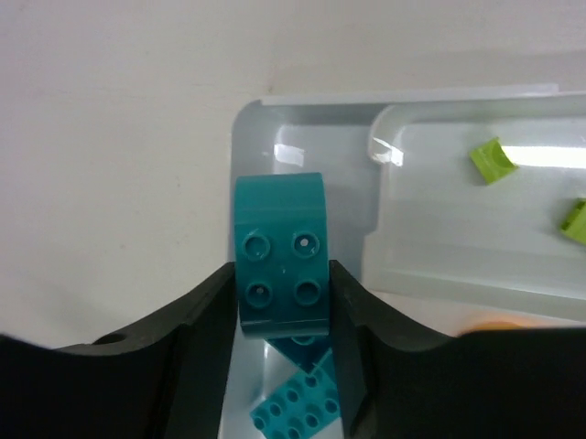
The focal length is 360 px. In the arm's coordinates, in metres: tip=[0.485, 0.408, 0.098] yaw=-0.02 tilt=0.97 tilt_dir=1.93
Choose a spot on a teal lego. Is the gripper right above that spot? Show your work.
Teal lego: at (279, 209)
Where the gripper would land: (282, 268)
Offset right in the picture ≈ 0.013 m
Offset up in the picture ≈ 0.023 m
Picture right, in the arm's axes = (cos(yaw), sin(yaw)) = (cos(-0.02), sin(-0.02)) = (1.000, -0.020)
Picture up, in the arm's axes = (-sin(yaw), cos(yaw)) = (0.020, 1.000)
Move = offset right × picture right + offset up × picture up = 0.013 × (1.000, -0.020) + 0.023 × (0.020, 1.000) = (0.013, 0.023) m
Target = tip + move = (0.485, 0.408) + (0.013, 0.023) = (0.498, 0.431) m
Length of the move = √(0.013² + 0.023²) = 0.026 m
Lined up (within 0.02 m)? 0.026 ≥ 0.02, so no
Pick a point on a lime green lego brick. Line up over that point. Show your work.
Lime green lego brick: at (489, 157)
Where the gripper would land: (282, 268)
Offset right in the picture ≈ 0.076 m
Offset up in the picture ≈ 0.045 m
Picture right, in the arm's axes = (cos(yaw), sin(yaw)) = (cos(-0.02), sin(-0.02)) = (1.000, -0.020)
Picture up, in the arm's axes = (-sin(yaw), cos(yaw)) = (0.020, 1.000)
Move = offset right × picture right + offset up × picture up = 0.076 × (1.000, -0.020) + 0.045 × (0.020, 1.000) = (0.077, 0.043) m
Target = tip + move = (0.485, 0.408) + (0.077, 0.043) = (0.562, 0.451) m
Length of the move = √(0.077² + 0.043²) = 0.088 m
Lined up already (within 0.02 m)? 0.088 ≥ 0.02, so no
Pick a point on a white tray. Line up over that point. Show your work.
White tray: at (459, 238)
Where the gripper would land: (282, 268)
Offset right in the picture ≈ 0.063 m
Offset up in the picture ≈ 0.010 m
Picture right, in the arm's axes = (cos(yaw), sin(yaw)) = (cos(-0.02), sin(-0.02)) = (1.000, -0.020)
Picture up, in the arm's axes = (-sin(yaw), cos(yaw)) = (0.020, 1.000)
Move = offset right × picture right + offset up × picture up = 0.063 × (1.000, -0.020) + 0.010 × (0.020, 1.000) = (0.063, 0.009) m
Target = tip + move = (0.485, 0.408) + (0.063, 0.009) = (0.548, 0.417) m
Length of the move = √(0.063² + 0.009²) = 0.064 m
Lined up already (within 0.02 m)? 0.064 ≥ 0.02, so no
